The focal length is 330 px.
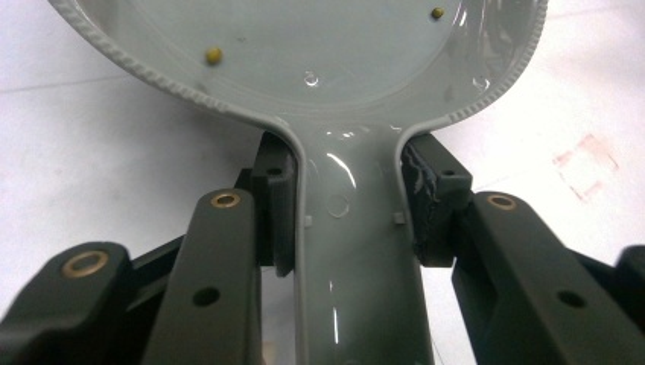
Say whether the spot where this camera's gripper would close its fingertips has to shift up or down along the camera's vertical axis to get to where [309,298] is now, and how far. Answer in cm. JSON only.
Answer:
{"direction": "down", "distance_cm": 3.1}

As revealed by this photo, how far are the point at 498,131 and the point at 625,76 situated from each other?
0.430 feet

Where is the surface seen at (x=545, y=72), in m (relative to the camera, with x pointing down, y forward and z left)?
(-0.069, 0.204, -0.139)

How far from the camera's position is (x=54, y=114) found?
119 millimetres

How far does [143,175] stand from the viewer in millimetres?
121

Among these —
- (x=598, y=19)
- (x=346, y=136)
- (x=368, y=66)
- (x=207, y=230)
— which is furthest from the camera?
(x=598, y=19)

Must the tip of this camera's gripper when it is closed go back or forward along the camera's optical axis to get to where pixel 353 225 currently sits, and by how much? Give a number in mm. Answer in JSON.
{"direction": "back", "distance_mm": 24}

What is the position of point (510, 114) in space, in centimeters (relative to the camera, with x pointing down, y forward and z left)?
(-3.8, 18.3, -10.4)

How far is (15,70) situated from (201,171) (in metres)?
0.076

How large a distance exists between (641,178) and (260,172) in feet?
0.758

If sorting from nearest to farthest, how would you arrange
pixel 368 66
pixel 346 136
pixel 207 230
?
pixel 207 230, pixel 346 136, pixel 368 66

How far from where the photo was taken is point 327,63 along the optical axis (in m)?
0.114

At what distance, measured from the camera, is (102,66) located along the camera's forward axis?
13.1cm

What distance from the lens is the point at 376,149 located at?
93mm

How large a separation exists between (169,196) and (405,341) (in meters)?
0.093

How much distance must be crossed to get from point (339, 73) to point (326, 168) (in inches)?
1.62

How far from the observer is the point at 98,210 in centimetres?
11.2

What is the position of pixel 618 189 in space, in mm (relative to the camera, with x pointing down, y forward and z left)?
(4, 184, -166)

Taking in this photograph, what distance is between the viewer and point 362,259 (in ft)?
0.263

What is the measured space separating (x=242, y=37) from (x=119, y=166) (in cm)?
6.4

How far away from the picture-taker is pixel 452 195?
0.076m

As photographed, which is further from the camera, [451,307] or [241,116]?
[451,307]

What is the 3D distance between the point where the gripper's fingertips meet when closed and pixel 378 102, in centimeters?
2.6

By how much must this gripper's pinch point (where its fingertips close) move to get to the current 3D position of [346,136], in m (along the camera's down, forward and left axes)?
(-0.009, -0.013, -0.002)

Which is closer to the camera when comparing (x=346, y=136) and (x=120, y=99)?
(x=346, y=136)

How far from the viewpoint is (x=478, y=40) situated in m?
0.115

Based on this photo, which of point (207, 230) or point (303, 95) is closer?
point (207, 230)
